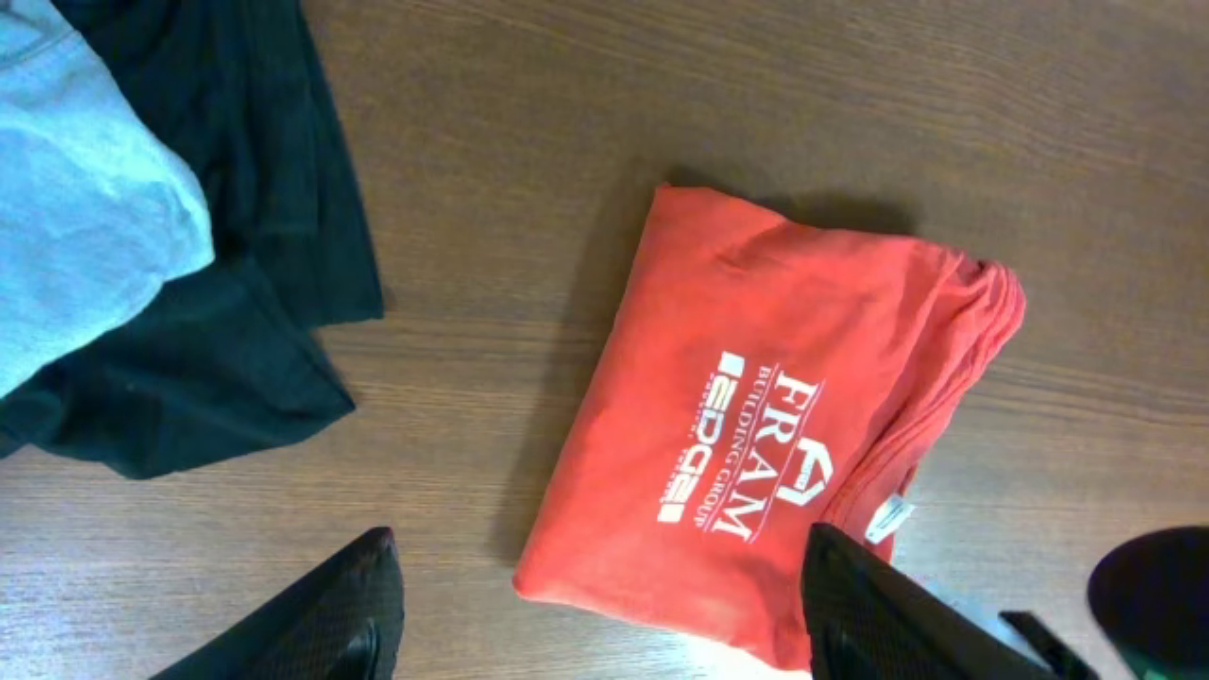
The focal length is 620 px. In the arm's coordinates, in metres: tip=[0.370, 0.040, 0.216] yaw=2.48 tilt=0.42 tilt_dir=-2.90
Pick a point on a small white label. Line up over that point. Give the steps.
Small white label: at (890, 514)
Spot straight below the gripper: (484, 351)
Gap right in the image ≈ 0.232 m
Gap up in the image ≈ -0.101 m
Image right, in the arm's axes = (cos(yaw), sin(yaw)) = (cos(2.48), sin(2.48)) = (-0.789, 0.614)
Image up, in the arm's axes = (-sin(yaw), cos(yaw)) = (-0.614, -0.789)
Move = gap right * image right + gap up * image up = 0.232 * (-0.789, 0.614) + (-0.101) * (-0.614, -0.789) = (-0.121, 0.222) m
New position = tip + move = (0.370, 0.040) + (-0.121, 0.222) = (0.249, 0.262) m
Distance to move = sqrt((-0.121)^2 + 0.222^2) = 0.253 m
Lined up to begin with (within 0.02 m)? 0.253 >= 0.02, so no
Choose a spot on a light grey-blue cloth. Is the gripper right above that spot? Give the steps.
Light grey-blue cloth: at (78, 153)
Spot straight below the gripper: (484, 351)
Gap right in the image ≈ -0.133 m
Gap up in the image ≈ 0.079 m
Image right, in the arm's axes = (cos(yaw), sin(yaw)) = (cos(2.48), sin(2.48)) = (-0.789, 0.614)
Image up, in the arm's axes = (-sin(yaw), cos(yaw)) = (-0.614, -0.789)
Move = gap right * image right + gap up * image up = -0.133 * (-0.789, 0.614) + 0.079 * (-0.614, -0.789) = (0.056, -0.144) m
New position = tip + move = (0.370, 0.040) + (0.056, -0.144) = (0.426, -0.104) m
Distance to move = sqrt(0.056^2 + (-0.144)^2) = 0.155 m
Lined up (within 0.02 m)? 0.155 >= 0.02, so no
